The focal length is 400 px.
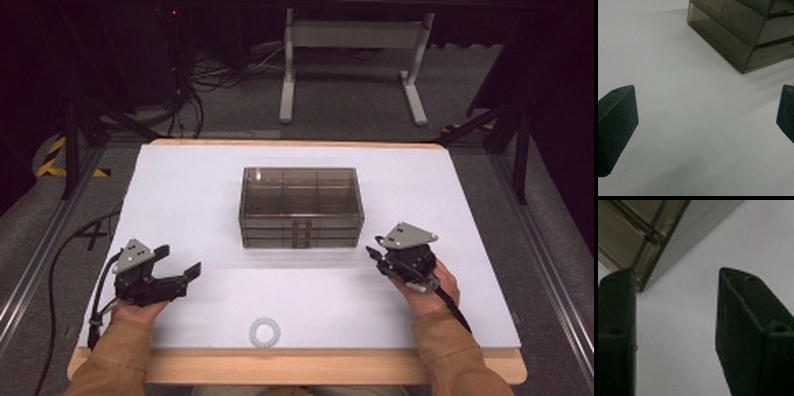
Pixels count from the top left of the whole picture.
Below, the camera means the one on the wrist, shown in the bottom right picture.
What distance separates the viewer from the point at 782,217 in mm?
232

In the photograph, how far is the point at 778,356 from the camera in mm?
75

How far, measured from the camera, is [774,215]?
231 mm

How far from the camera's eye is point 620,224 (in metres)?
0.150

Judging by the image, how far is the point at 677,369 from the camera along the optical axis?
0.163 meters

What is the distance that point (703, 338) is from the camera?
0.175 m

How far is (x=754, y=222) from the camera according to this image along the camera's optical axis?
0.726 ft

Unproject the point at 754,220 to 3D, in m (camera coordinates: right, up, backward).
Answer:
(0.031, 0.042, -0.222)

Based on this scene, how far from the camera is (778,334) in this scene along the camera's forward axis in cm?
7.4

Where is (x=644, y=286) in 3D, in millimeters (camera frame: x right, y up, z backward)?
(-22, 5, -169)

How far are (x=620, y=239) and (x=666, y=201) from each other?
0.034 metres

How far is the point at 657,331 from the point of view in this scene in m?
0.168

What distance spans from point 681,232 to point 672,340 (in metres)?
0.047

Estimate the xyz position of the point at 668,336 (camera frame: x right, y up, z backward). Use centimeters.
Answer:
(-1.2, -1.6, -16.8)
